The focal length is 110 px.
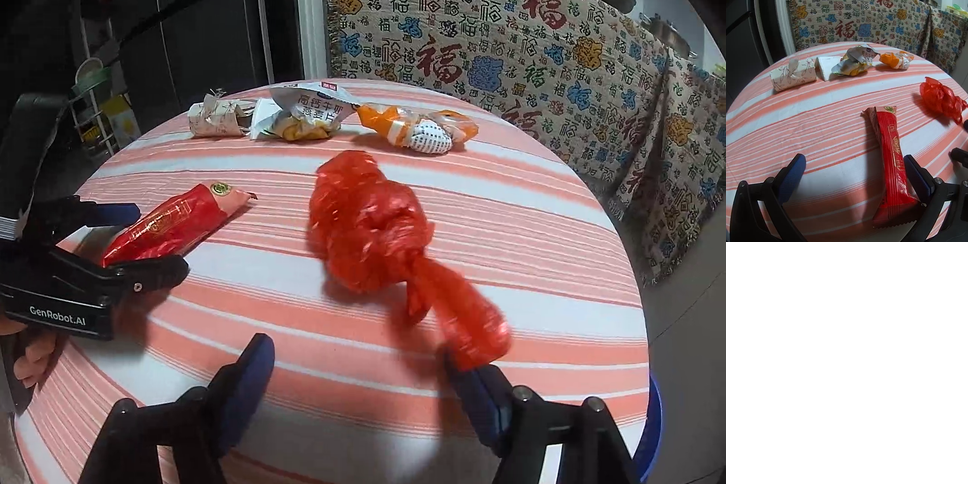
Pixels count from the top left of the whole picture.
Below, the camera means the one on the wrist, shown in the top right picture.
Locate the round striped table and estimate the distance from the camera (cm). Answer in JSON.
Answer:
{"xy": [780, 130], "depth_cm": 13.0}

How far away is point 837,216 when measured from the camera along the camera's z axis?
0.243ft

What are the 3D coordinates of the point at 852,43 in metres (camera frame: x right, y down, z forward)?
(0.013, -0.262, 0.325)

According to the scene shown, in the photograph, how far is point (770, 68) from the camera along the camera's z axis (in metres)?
0.258

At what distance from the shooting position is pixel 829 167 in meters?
0.103

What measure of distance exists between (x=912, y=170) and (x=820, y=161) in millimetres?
85

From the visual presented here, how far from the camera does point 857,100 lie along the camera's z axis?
0.507ft

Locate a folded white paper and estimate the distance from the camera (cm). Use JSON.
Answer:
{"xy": [826, 69], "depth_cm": 17.9}

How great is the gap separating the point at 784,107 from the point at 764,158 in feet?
0.261

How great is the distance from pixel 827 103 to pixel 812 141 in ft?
0.184

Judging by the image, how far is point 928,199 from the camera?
48 mm

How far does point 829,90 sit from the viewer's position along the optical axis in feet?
0.553

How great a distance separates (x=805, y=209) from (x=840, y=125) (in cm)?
9.8

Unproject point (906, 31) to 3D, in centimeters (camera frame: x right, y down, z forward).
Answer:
(39.4, -62.9, 53.2)

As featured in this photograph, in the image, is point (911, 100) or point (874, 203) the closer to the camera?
point (874, 203)

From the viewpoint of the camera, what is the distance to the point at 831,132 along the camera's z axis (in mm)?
126

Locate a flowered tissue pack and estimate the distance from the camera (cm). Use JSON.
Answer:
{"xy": [792, 76], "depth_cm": 15.6}

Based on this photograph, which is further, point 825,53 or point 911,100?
point 825,53

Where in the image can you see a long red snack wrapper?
(890, 153)

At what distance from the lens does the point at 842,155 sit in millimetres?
110

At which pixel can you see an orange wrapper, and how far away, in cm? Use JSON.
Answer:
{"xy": [895, 60], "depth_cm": 18.3}

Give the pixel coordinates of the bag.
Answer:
[938,97]

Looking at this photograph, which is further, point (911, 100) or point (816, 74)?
point (816, 74)
